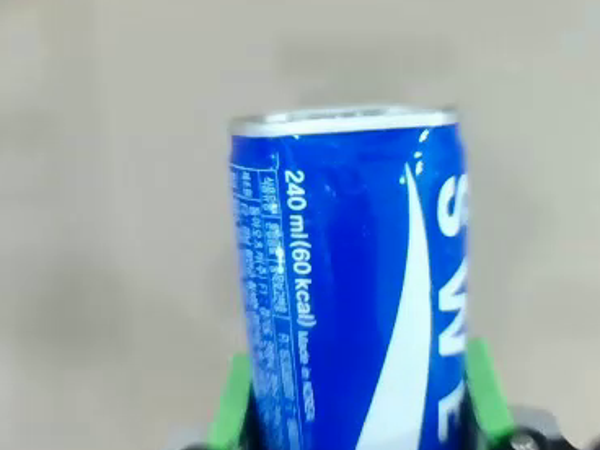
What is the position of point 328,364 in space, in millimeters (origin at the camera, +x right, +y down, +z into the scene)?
(5, 27, 111)

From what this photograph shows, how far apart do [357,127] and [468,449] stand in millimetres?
74

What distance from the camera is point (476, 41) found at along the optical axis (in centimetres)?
26.4

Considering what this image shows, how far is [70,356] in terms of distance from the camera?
304 millimetres

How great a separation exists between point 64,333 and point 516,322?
24.2 cm

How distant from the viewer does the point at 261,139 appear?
0.107 meters

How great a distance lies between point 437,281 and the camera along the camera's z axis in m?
0.111

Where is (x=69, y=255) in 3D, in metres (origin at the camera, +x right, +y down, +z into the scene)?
(-0.120, 0.016, 0.291)

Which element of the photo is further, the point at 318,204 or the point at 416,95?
the point at 416,95

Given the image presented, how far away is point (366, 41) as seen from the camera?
0.265m

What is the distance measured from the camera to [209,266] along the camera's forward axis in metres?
0.291

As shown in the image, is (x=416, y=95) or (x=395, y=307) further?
(x=416, y=95)

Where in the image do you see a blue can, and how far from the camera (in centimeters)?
[349, 313], 10.9 centimeters

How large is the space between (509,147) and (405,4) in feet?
0.282

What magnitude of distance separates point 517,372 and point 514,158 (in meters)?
0.117

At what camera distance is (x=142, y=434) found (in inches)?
12.30

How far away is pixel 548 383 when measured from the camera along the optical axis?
0.301 metres
